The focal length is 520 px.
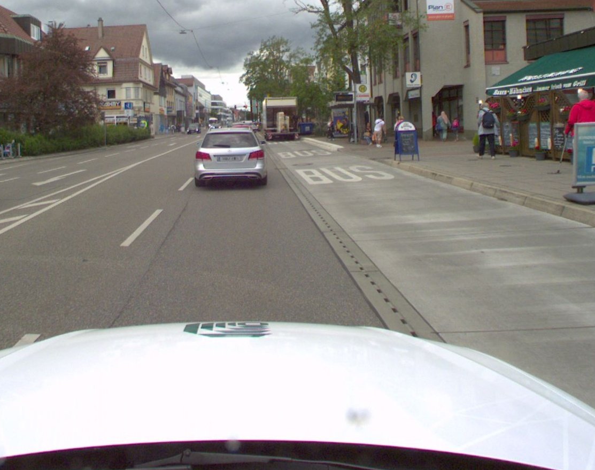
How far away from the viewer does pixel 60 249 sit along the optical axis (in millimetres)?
6298

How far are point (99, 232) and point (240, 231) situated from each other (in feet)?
6.70

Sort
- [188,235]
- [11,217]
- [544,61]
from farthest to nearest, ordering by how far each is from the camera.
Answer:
[544,61], [11,217], [188,235]

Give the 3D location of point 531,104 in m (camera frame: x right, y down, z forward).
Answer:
(6.65, -3.80, 15.79)

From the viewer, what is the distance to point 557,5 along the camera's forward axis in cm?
2742

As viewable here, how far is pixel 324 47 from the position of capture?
2883 centimetres

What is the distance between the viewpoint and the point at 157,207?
957 centimetres

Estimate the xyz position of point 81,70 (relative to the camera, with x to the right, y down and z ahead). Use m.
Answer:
(-14.96, -10.95, 32.69)

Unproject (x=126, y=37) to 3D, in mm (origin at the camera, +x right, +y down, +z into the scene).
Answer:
(-22927, -25714, 63590)

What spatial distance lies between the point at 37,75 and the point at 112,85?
33729mm

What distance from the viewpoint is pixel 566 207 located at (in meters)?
8.11

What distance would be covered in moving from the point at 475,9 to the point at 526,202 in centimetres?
2189

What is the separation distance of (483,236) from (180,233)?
13.0 ft

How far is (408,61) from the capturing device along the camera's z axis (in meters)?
32.2

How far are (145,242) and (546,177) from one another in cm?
808

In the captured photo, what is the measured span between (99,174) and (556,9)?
2501 centimetres

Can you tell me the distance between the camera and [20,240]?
22.0ft

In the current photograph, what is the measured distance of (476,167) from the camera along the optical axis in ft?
43.9

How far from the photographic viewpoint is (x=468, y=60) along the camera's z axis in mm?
29016

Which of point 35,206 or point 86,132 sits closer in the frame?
point 35,206

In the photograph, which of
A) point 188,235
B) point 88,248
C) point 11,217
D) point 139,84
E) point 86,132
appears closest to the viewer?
point 88,248

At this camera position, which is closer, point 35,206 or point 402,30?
point 35,206

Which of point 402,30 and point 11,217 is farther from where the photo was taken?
point 402,30
